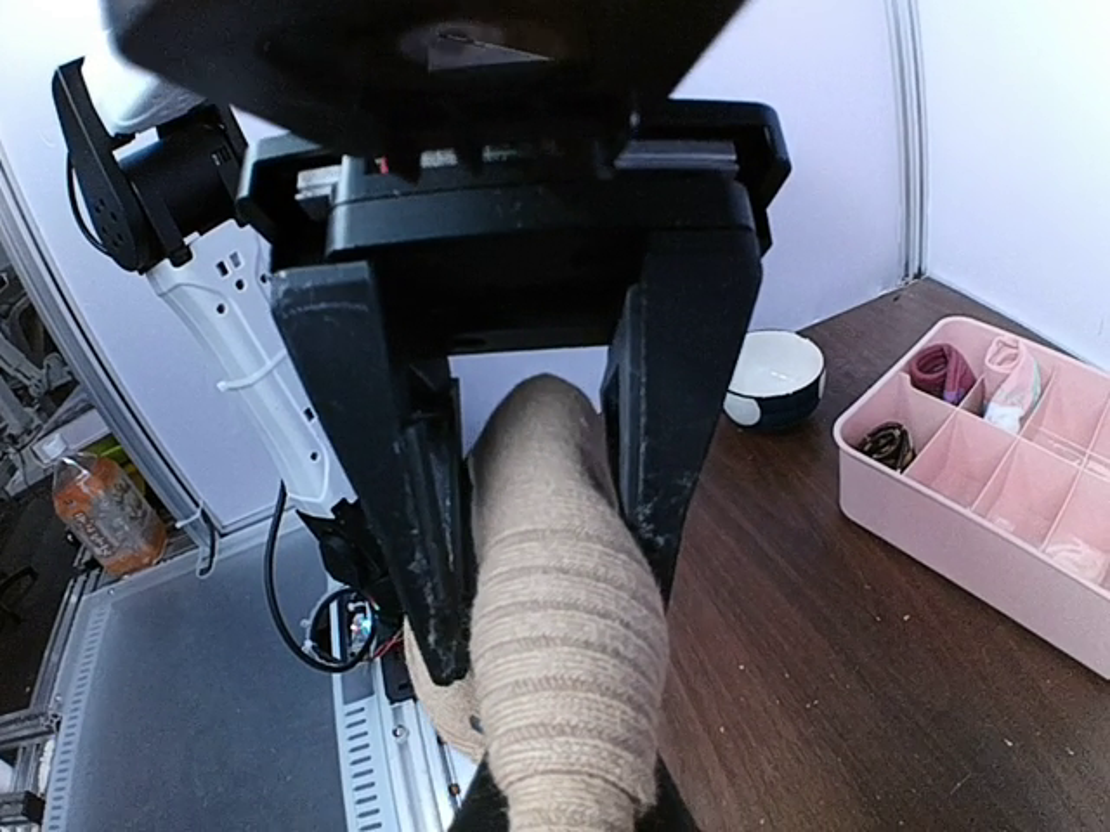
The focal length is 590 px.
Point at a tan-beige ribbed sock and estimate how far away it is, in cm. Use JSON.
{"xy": [568, 645], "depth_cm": 7.0}
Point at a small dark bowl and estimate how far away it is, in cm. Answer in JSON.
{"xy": [776, 389], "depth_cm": 50.0}
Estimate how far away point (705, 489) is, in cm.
51.1
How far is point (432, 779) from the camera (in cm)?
34.5
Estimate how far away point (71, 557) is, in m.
0.65
